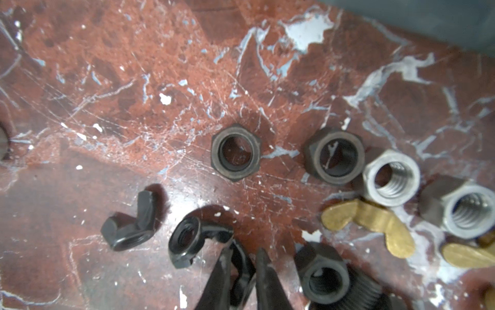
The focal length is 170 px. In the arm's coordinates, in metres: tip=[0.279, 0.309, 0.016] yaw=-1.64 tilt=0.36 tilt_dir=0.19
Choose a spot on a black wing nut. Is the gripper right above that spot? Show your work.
Black wing nut: pixel (192, 241)
Spot straight below the gripper: (239, 256)
Offset right in the picture ≈ -0.022 m
Offset up in the picture ≈ 0.013 m
Picture right, in the arm's axes = (cos(yaw), sin(yaw)) = (cos(-1.64), sin(-1.64)) = (-0.069, -0.998)
Picture up, in the arm's axes = (-sin(yaw), cos(yaw)) = (0.998, -0.069)
Move = offset right × picture right + offset up × picture up = -0.022 × (-0.069, -0.998) + 0.013 × (0.998, -0.069) = (0.014, 0.021) m
New position = tip + move = (0.279, 0.309) + (0.014, 0.021) = (0.293, 0.330) m
Distance to move = √(0.014² + 0.021²) = 0.025 m
Lined up (within 0.02 m)? 0.025 ≥ 0.02, so no
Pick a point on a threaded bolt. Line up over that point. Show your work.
Threaded bolt: pixel (363, 293)
Spot straight below the gripper: (239, 256)
Offset right in the picture ≈ 0.062 m
Offset up in the picture ≈ -0.011 m
Picture right, in the arm's axes = (cos(yaw), sin(yaw)) = (cos(-1.64), sin(-1.64)) = (-0.069, -0.998)
Picture up, in the arm's axes = (-sin(yaw), cos(yaw)) = (0.998, -0.069)
Move = offset right × picture right + offset up × picture up = 0.062 × (-0.069, -0.998) + (-0.011) × (0.998, -0.069) = (-0.015, -0.061) m
New position = tip + move = (0.279, 0.309) + (-0.015, -0.061) = (0.264, 0.248) m
Distance to move = √((-0.015)² + (-0.061)²) = 0.063 m
Lined up already (within 0.02 m)? 0.063 ≥ 0.02, so no
